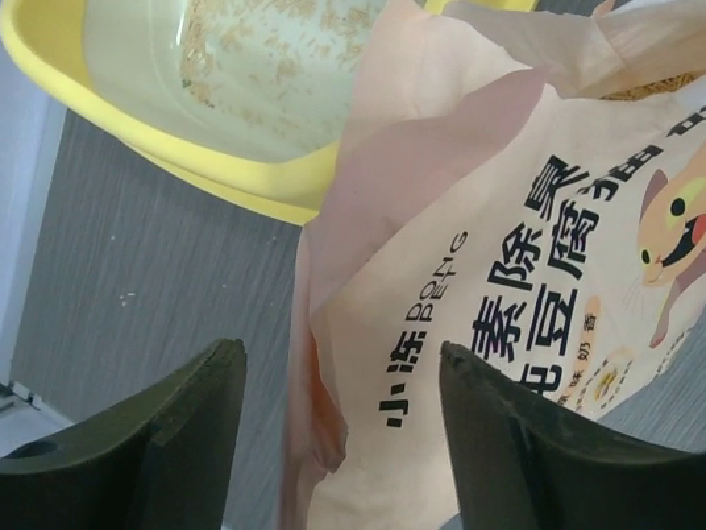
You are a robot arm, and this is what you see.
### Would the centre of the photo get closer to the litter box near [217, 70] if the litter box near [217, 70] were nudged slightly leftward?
no

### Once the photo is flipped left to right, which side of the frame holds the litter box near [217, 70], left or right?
right

